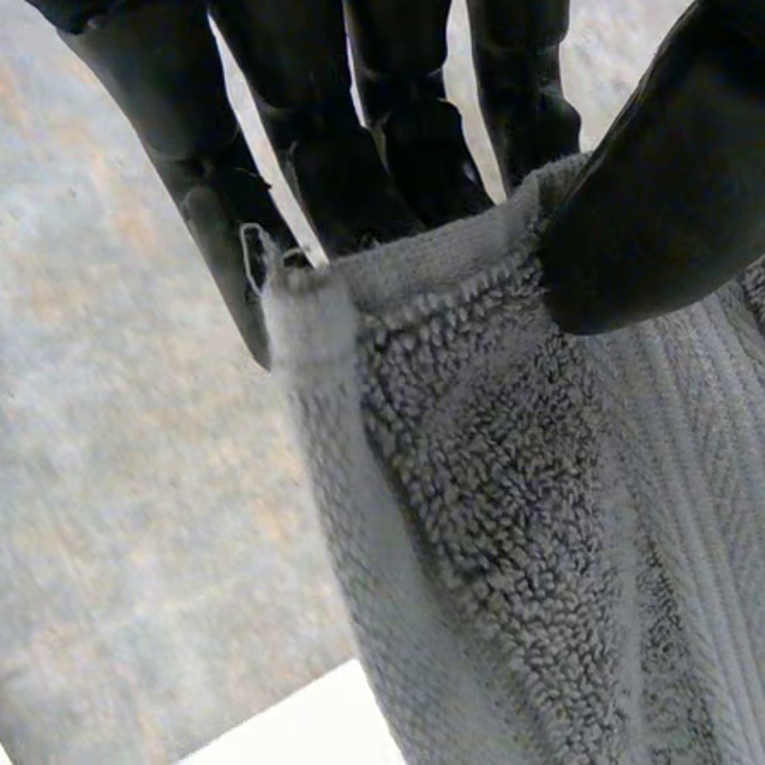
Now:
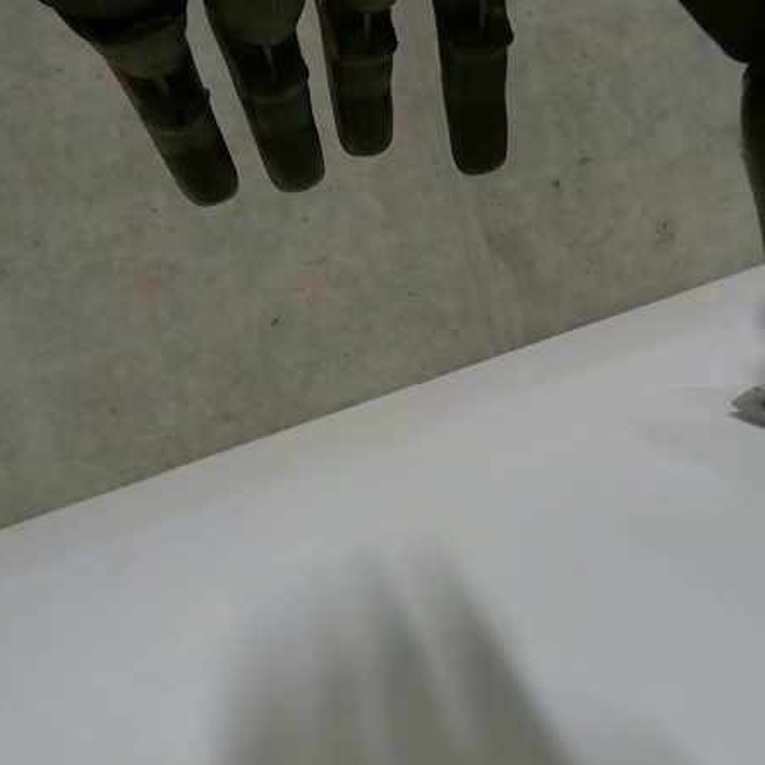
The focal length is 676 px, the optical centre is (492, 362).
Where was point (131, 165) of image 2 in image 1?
[249, 395]
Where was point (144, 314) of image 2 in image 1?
[276, 532]
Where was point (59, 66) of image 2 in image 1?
[178, 320]
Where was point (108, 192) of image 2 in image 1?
[232, 424]
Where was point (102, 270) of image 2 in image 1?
[233, 497]
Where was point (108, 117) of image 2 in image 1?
[225, 356]
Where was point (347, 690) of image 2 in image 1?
out of view
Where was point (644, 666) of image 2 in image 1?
out of view
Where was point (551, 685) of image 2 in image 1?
out of view
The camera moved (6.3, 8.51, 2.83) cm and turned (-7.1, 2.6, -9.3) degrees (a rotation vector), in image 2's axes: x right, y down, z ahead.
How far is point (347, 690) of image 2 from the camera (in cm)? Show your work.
Same point in image 1: out of view, so can't triangulate
Depth ≈ 22.7 cm
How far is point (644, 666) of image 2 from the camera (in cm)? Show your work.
Same point in image 1: out of view, so can't triangulate
Depth ≈ 20.5 cm
